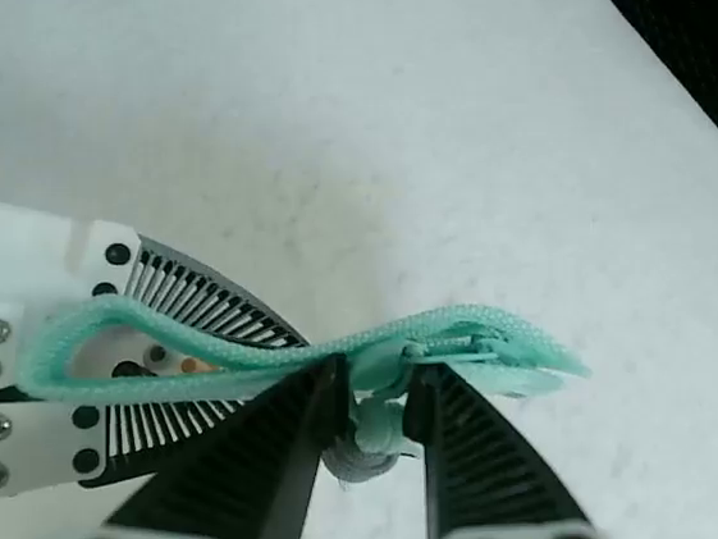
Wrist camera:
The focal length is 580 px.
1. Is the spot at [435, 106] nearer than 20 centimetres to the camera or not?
No
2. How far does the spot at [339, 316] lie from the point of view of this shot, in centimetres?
31
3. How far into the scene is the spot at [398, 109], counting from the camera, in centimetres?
33
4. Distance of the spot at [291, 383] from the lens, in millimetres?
122
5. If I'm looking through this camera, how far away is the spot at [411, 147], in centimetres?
33
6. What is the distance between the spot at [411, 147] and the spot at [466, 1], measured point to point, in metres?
0.10
